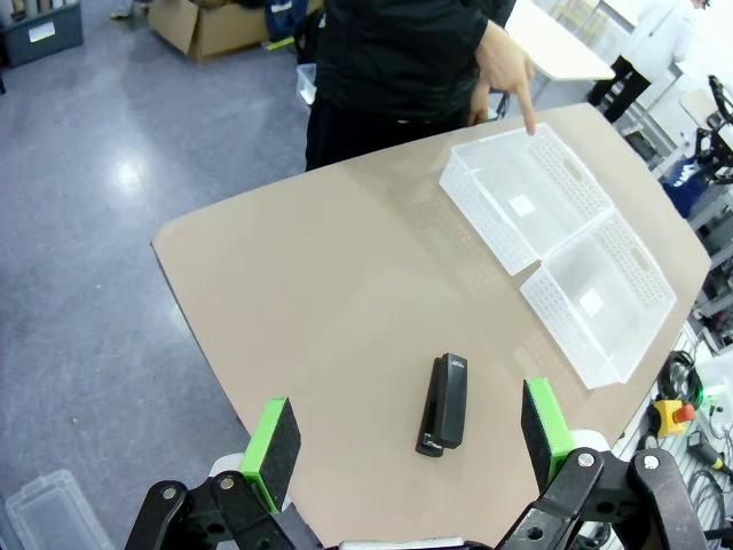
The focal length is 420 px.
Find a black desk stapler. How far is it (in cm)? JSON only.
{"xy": [443, 415], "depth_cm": 42.4}
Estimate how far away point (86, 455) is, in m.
0.980
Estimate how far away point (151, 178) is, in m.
1.507
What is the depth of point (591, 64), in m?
1.247
